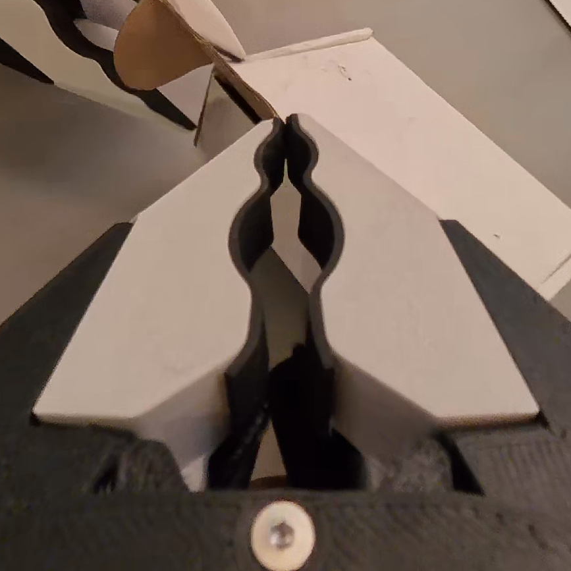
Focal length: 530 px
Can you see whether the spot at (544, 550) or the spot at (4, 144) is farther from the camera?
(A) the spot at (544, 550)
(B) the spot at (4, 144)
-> B
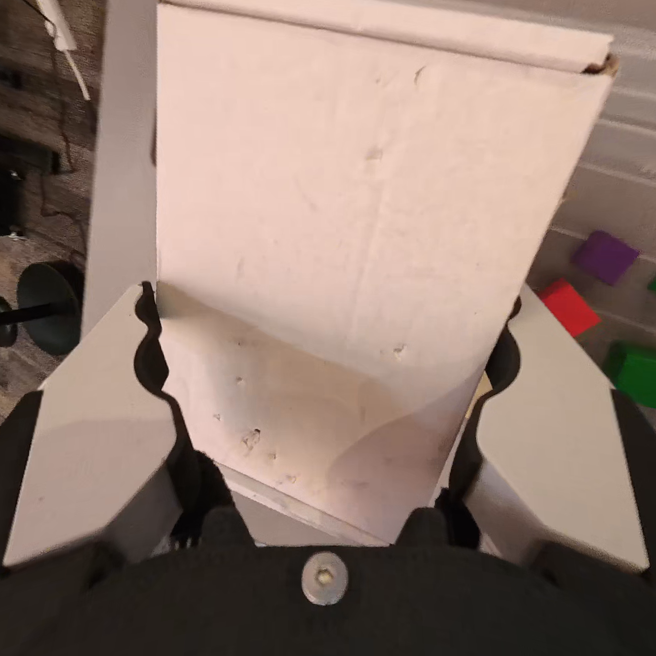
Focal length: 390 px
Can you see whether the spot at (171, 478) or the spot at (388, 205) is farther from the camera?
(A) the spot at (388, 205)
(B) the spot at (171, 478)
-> A
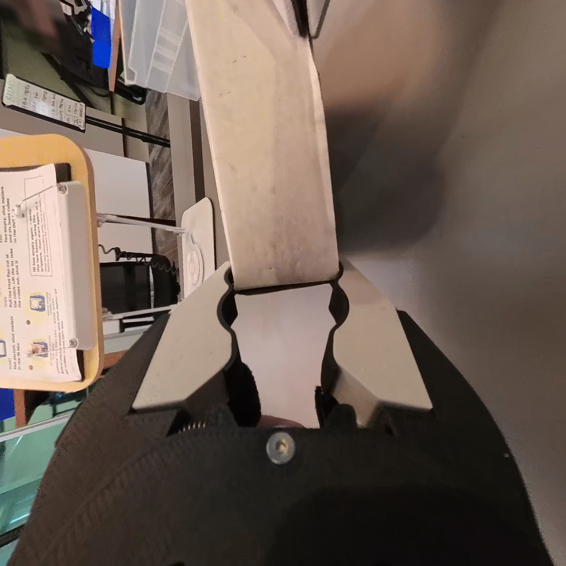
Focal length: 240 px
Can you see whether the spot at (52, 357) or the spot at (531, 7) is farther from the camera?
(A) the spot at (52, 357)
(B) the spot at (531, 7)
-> A
